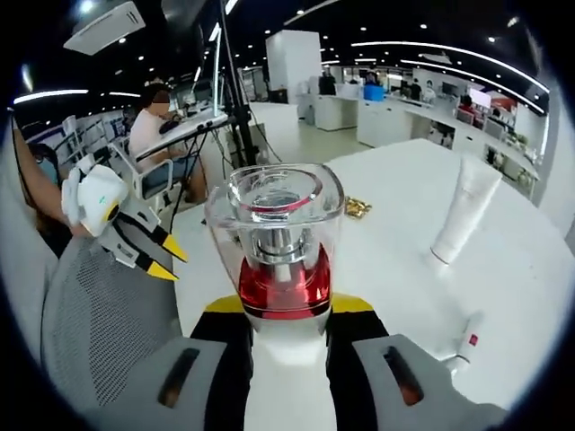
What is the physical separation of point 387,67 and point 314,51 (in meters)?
2.350

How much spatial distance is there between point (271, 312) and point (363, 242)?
0.881 ft

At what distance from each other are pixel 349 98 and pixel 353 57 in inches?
130.59

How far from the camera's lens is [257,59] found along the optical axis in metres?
4.061

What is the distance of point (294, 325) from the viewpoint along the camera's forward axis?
2.86 inches

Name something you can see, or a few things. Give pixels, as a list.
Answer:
- grey mesh chair (98,315)
- round white table (530,269)

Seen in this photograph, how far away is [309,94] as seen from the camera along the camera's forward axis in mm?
3494

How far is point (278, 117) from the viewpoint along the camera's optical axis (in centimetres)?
178.6

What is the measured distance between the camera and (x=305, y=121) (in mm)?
4033

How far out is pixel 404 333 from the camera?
0.555ft

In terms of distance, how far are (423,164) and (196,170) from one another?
1.517 metres

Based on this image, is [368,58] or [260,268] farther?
[368,58]

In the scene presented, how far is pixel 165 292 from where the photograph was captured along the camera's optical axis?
249 mm

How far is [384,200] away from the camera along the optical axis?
0.389 m

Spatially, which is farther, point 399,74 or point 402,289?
point 399,74

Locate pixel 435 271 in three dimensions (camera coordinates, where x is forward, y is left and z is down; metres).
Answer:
(0.227, -0.234, 0.096)

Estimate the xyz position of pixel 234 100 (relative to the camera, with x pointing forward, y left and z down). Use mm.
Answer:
(536, 180, -372)

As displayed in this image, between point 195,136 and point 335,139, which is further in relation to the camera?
point 335,139
